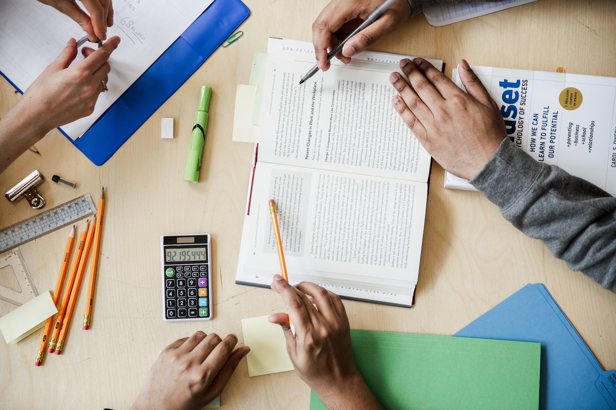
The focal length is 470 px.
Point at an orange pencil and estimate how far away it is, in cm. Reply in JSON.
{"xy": [93, 260], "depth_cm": 61.1}
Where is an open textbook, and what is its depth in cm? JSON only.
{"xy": [335, 181], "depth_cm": 61.5}
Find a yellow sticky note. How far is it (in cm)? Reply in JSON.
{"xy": [244, 115], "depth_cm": 62.0}
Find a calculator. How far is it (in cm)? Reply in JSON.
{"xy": [186, 277], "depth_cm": 61.3}
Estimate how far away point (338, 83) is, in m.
0.61
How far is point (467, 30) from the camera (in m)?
0.62
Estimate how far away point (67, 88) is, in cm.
56.7
